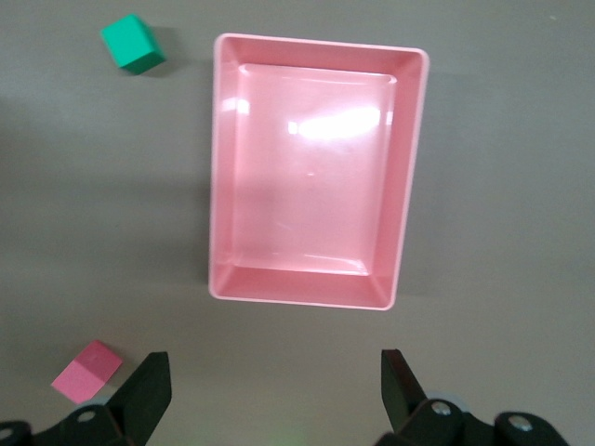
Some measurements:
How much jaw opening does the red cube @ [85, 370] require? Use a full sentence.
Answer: Measured across, the red cube @ [85, 370] comes to 6.1 cm.
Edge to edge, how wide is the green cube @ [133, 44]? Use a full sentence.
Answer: From the image, the width of the green cube @ [133, 44] is estimated at 5.9 cm.
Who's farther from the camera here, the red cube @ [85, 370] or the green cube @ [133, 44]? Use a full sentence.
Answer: Of the two, the red cube @ [85, 370] and the green cube @ [133, 44], the farther is the red cube.
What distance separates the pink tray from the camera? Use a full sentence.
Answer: From the viewpoint of this photo, the pink tray is 43.9 cm away.
